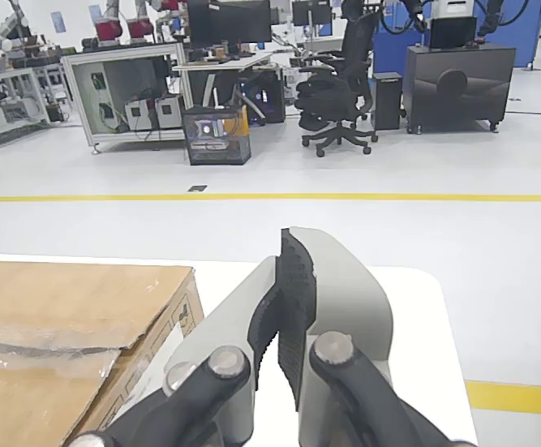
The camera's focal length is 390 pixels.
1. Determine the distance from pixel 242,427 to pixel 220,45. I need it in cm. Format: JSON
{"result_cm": 363.0}
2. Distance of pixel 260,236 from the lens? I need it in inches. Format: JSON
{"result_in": 80.0}
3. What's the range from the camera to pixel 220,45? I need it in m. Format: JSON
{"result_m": 3.358}
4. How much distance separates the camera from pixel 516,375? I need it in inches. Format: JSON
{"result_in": 42.6}
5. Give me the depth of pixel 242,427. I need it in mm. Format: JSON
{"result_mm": 85}
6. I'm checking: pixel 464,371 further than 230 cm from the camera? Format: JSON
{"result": false}
